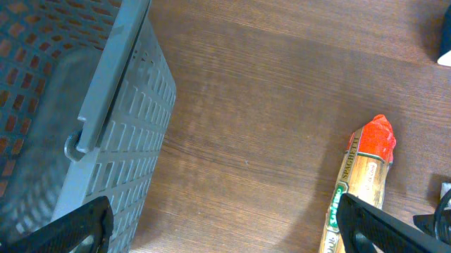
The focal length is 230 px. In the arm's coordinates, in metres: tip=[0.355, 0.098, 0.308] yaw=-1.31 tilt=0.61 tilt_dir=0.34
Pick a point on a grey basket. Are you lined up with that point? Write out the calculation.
Grey basket: pixel (113, 72)
Spot straight below the gripper: (235, 172)
Error right in the image ≈ -0.072 m
Error up in the image ≈ 0.074 m
Image right, in the arm's axes = (cos(yaw), sin(yaw)) = (cos(-1.31), sin(-1.31)) = (0.258, -0.966)
Image up, in the arm's axes = (-sin(yaw), cos(yaw)) = (0.966, 0.258)
Move = error right × image right + error up × image up = -0.072 × (0.258, -0.966) + 0.074 × (0.966, 0.258) = (0.053, 0.089) m
New position = tip + move = (0.355, 0.098) + (0.053, 0.089) = (0.408, 0.187) m
Length of the move = √(0.053² + 0.089²) = 0.104 m
Lined up (within 0.02 m)? 0.104 ≥ 0.02, so no
